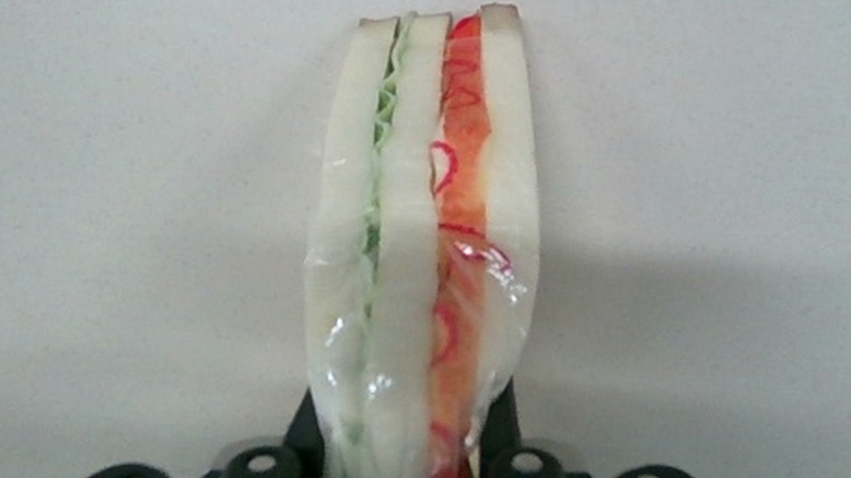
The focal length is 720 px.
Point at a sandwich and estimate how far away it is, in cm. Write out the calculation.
Position in the image: (425, 258)
Edge pixels: (304, 306), (533, 306)
Size in the image = 533 − 304 = 229 px
Actual size ≈ 4.3 cm
Depth = focal length × actual size / size in the image = 720 × 4.3 / 229 = 13.5 cm
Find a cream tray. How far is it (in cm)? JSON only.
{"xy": [95, 126], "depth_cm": 20.7}
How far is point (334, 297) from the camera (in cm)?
13.5
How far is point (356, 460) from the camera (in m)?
0.12
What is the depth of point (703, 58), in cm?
21.7
